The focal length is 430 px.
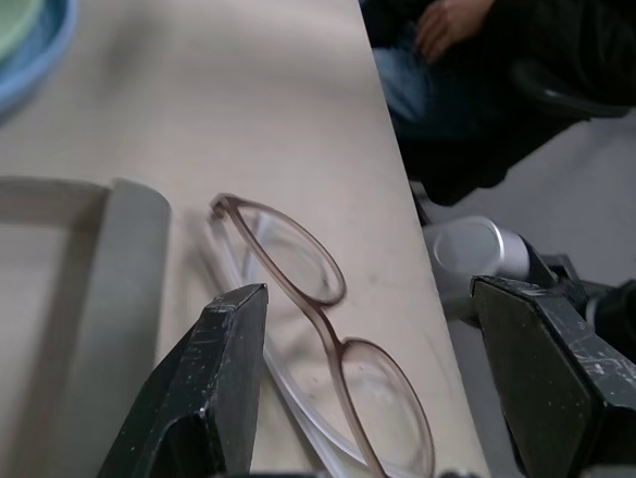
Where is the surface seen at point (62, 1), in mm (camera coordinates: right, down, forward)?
(-114, -106, 193)

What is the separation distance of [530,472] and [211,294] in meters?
0.12

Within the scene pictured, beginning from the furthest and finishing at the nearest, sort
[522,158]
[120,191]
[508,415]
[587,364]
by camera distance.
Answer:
[522,158] → [120,191] → [508,415] → [587,364]

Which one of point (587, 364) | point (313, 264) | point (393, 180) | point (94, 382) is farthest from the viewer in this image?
point (393, 180)

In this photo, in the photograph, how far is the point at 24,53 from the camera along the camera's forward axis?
0.599ft

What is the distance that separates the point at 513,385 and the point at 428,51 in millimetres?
803

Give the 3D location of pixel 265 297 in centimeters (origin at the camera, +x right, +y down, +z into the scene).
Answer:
(-1.5, 1.7, 12.0)

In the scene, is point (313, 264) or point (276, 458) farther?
point (313, 264)

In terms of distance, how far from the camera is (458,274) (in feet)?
1.25

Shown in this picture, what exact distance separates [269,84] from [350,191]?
0.08 m

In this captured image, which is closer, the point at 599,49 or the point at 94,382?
the point at 94,382

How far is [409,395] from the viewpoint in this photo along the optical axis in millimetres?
165

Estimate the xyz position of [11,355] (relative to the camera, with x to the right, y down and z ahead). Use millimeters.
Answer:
(-94, 36, 131)

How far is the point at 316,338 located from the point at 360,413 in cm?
3.2

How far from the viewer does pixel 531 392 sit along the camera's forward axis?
77 millimetres

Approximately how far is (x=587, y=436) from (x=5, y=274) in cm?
16.7

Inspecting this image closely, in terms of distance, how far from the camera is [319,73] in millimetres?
258

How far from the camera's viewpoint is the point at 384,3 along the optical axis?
2.807 ft

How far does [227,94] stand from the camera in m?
0.22

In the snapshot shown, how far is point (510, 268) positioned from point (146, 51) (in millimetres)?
321

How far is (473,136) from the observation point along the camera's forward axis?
81.3cm

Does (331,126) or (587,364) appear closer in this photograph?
(587,364)

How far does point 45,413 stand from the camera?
125mm
